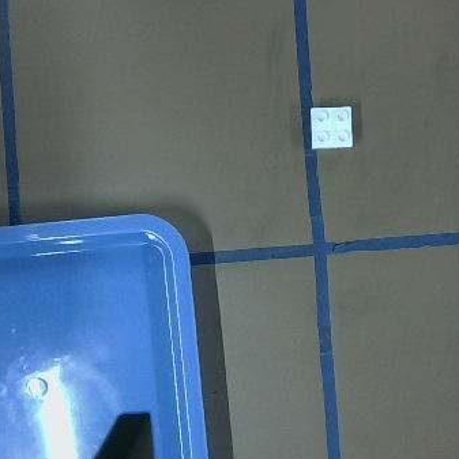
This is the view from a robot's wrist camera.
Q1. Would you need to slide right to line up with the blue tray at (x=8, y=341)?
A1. no

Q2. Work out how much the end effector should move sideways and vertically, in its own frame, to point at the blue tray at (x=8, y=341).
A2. left 24.7 cm; down 9.6 cm

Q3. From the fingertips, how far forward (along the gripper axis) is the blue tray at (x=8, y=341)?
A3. 34.2 cm

